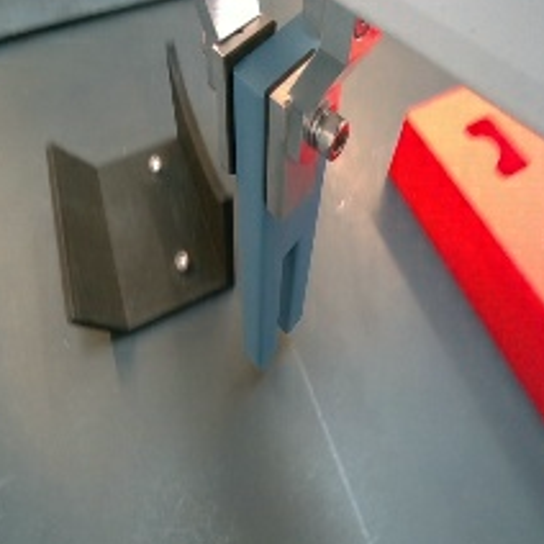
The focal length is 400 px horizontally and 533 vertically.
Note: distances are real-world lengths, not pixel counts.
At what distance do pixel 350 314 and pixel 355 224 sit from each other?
0.06 meters

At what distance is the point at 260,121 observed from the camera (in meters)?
0.13

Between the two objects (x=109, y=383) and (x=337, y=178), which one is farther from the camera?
(x=337, y=178)

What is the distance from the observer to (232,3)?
0.418 feet

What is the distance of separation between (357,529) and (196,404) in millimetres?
108

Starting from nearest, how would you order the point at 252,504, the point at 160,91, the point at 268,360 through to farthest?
the point at 252,504
the point at 268,360
the point at 160,91

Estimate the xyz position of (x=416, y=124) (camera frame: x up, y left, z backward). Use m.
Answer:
(0.080, -0.105, -0.293)

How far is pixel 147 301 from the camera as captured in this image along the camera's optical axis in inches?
10.69

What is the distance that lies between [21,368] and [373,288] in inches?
9.59

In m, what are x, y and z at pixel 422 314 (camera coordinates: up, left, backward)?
(-0.022, -0.105, -0.288)

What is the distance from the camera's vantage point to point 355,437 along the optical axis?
0.25 metres

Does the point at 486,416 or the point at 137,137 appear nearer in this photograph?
the point at 486,416

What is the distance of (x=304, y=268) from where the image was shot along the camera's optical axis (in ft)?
0.74

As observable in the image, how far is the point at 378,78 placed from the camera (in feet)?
1.28

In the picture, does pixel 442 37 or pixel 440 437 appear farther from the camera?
pixel 440 437

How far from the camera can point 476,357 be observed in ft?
0.91

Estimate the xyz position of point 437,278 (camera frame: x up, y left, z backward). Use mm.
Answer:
(-3, -121, -300)

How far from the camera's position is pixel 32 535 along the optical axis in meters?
0.22

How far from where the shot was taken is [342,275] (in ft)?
0.97

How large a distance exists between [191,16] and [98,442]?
33.6 centimetres

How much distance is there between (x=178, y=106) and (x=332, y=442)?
0.671 ft

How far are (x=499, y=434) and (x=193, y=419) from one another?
0.19 metres

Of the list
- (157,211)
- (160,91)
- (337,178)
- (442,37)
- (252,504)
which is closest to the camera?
(442,37)
